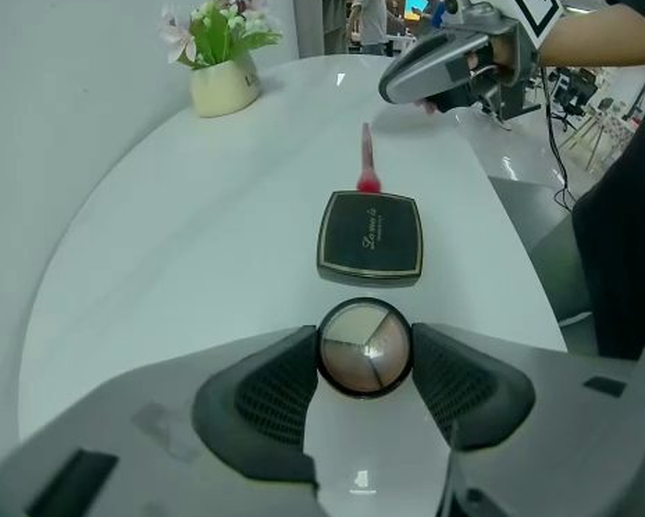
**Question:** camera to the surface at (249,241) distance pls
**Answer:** roughly 16.1 cm

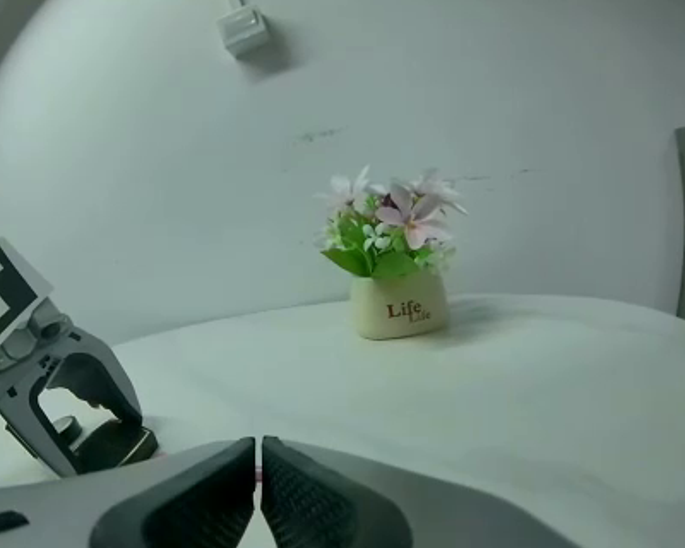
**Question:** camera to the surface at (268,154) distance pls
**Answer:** roughly 47.4 cm

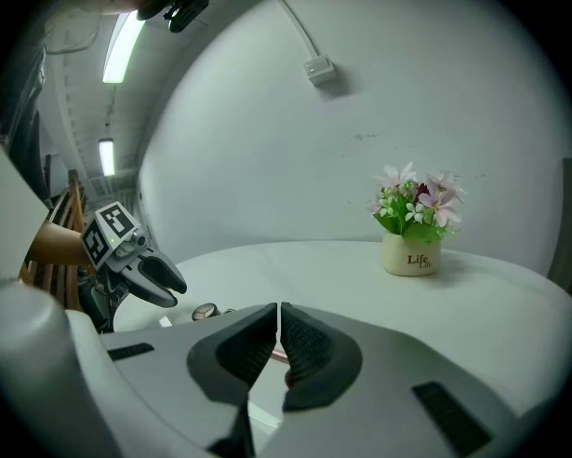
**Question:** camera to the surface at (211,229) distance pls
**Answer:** roughly 85.1 cm

